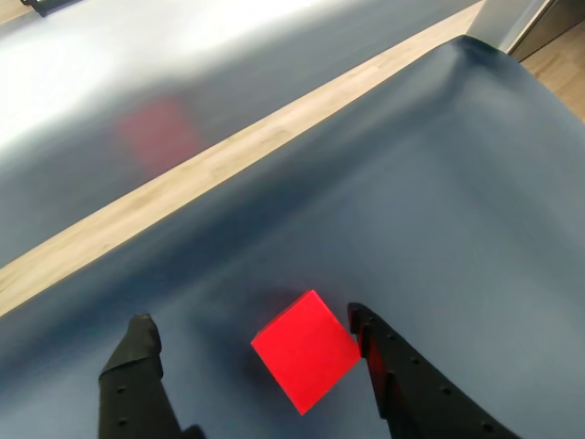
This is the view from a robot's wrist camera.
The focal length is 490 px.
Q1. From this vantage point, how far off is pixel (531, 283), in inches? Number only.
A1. 8.0

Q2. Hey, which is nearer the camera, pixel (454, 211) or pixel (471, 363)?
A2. pixel (471, 363)

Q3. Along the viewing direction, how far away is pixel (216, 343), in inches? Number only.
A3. 7.6

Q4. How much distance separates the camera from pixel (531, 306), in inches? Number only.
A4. 7.8

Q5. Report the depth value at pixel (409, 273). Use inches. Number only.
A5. 8.2

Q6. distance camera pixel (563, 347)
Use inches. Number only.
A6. 7.4

